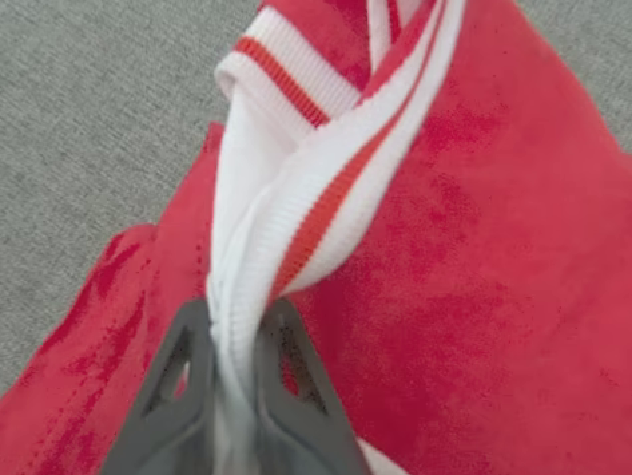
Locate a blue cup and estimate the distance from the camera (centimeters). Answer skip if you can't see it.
skip
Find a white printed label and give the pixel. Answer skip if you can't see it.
skip
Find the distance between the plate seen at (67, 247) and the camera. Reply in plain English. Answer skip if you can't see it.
skip
